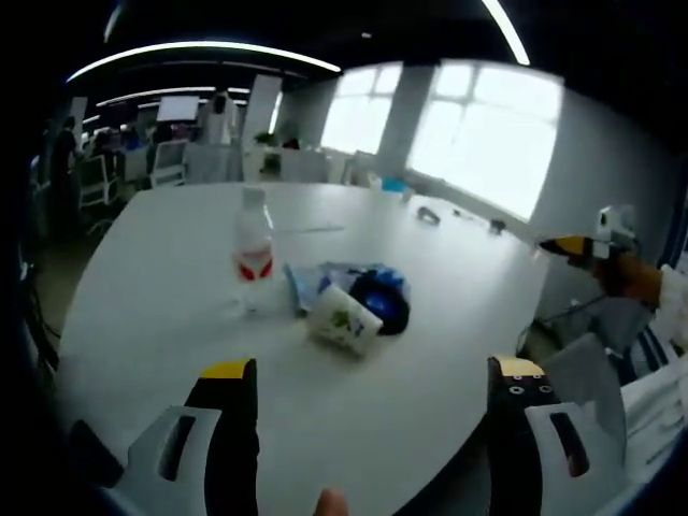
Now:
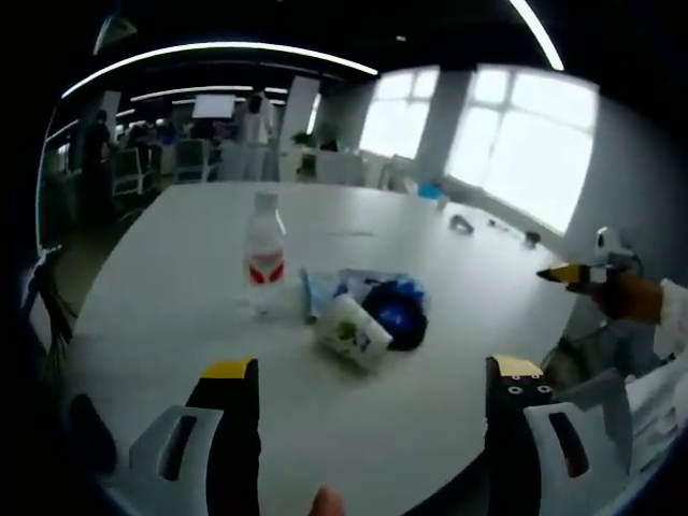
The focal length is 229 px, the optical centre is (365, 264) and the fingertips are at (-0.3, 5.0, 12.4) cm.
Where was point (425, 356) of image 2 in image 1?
[411, 339]
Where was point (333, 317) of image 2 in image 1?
[325, 308]
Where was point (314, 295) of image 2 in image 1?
[300, 289]
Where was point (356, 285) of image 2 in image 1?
[339, 276]
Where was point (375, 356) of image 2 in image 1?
[367, 341]
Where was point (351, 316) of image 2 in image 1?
[342, 304]
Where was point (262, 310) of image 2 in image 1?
[251, 308]
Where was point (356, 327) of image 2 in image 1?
[348, 314]
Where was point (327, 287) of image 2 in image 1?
[311, 281]
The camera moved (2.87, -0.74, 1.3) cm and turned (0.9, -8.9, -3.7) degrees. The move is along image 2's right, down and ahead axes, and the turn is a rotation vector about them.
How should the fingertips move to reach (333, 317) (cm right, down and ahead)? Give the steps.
Match in image 1: (325, 308)
Lens distortion: small
With the camera's turn undone = (325, 308) rotated by (-0.9, 8.9, 3.7) degrees = (358, 310)
Disparity in x = 358 - 333 = 25 px
Pixels from centre = 358 - 365 = -7 px
Depth = (focal length × move right - pixels from centre × move ahead) / disparity = (229 × 2.87 - (-7) × 1.3) / 25 = (657.23 - (-9.1)) / 25 = 666.33 / 25 = 26.7 cm
Right of the camera ≈ -3.8 cm
Down from the camera ≈ 6.3 cm
Offset = (right, down, depth) - fingertips = (-3.8, 6.3, 26.7) - (-0.3, 5.0, 12.4) = (-3.5, 1.3, 14.3) cm
Would closing now pinch that exact spot? no
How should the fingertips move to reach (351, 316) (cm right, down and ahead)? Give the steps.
Match in image 1: (342, 304)
Lens distortion: small
With the camera's turn undone = (342, 304) rotated by (-0.9, 8.9, 3.7) degrees = (375, 307)
Disparity in x = 375 - 351 = 24 px
Pixels from centre = 375 - 365 = 10 px
Depth = (focal length × move right - pixels from centre × move ahead) / disparity = (229 × 2.87 - 10 × 1.3) / 24 = (657.23 - 13) / 24 = 644.23 / 24 = 26.8 cm
Right of the camera = (x - centre x) × depth / focal length = (351 - 365) × 26.8 / 229 = -1.6 cm
Down from the camera = (y - centre y) × depth / focal length = (316 - 264) × 26.8 / 229 = 6.1 cm
Offset = (right, down, depth) - fingertips = (-1.6, 6.1, 26.8) - (-0.3, 5.0, 12.4) = (-1.3, 1.1, 14.4) cm
Would closing now pinch that exact spot? no
